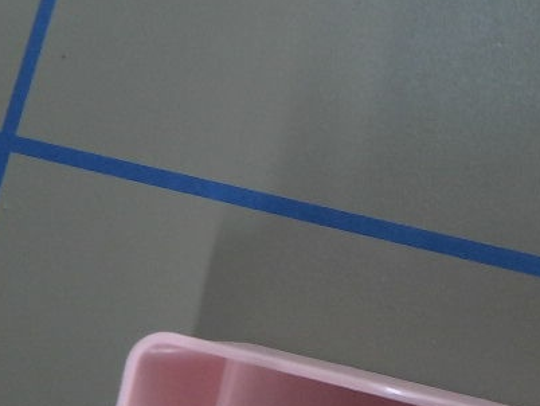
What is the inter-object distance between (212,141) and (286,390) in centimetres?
14.2

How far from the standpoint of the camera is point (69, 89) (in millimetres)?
378

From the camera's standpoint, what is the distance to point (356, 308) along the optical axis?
0.322 m

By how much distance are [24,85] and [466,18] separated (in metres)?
0.259

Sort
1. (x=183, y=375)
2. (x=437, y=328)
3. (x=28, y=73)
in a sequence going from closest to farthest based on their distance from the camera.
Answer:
(x=183, y=375) → (x=437, y=328) → (x=28, y=73)

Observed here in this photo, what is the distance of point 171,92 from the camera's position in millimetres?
364

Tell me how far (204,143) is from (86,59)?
91mm

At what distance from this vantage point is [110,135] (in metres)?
0.368

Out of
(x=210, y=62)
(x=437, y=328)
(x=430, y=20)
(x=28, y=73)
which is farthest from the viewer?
(x=28, y=73)

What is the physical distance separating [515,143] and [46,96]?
26.9 cm

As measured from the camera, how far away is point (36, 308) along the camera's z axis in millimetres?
361

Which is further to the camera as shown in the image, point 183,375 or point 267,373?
point 267,373

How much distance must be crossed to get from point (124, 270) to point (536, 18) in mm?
263

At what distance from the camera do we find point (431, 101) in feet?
1.083

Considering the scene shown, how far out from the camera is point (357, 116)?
0.338 m

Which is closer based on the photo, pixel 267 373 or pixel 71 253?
pixel 267 373

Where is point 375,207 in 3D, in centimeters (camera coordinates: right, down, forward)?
(5.6, 0.2, 32.8)

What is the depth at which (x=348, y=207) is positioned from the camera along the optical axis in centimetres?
33.1

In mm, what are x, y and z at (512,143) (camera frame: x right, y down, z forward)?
(126, -31, 318)

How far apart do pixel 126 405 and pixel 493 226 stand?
0.647ft

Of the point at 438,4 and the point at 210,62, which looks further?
the point at 210,62

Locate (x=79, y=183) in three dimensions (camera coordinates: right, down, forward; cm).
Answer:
(-10.9, -1.1, 36.8)

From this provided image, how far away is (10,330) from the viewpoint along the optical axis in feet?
1.191
